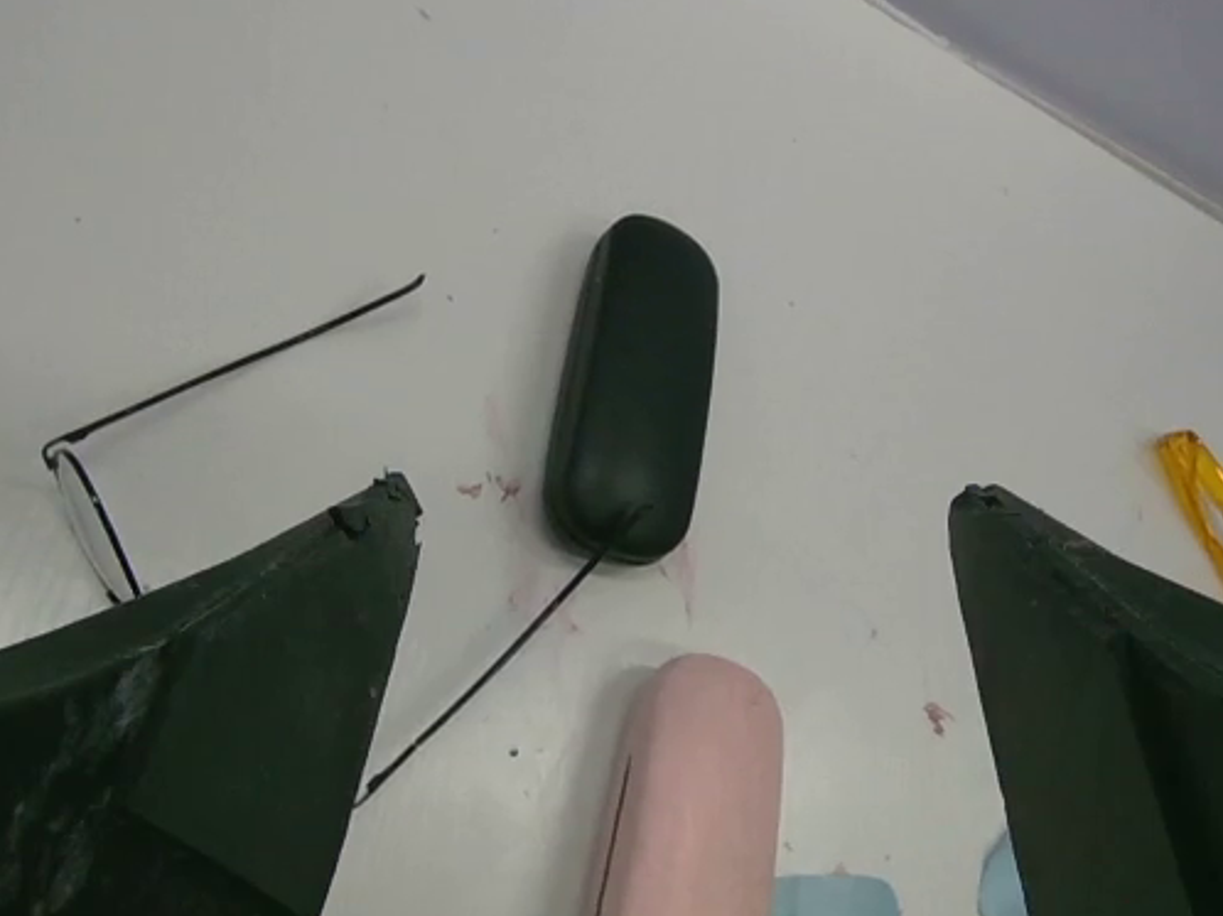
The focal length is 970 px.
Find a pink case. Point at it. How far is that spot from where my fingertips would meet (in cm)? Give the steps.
Where the fingertips would meet: at (687, 506), depth ≈ 14.9 cm
Pink case: at (686, 863), depth ≈ 32.2 cm
Forward = object depth - fingertip depth = 32.2 - 14.9 = 17.3 cm
Right of the fingertips ≈ -0.8 cm
Down from the fingertips ≈ 14.2 cm
Total distance = √(forward² + right² + down²) = √(17.3² + (-0.8)² + 14.2²) = 22.4 cm
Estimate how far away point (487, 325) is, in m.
0.405
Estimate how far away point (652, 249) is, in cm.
42.7
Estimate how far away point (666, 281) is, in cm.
42.3
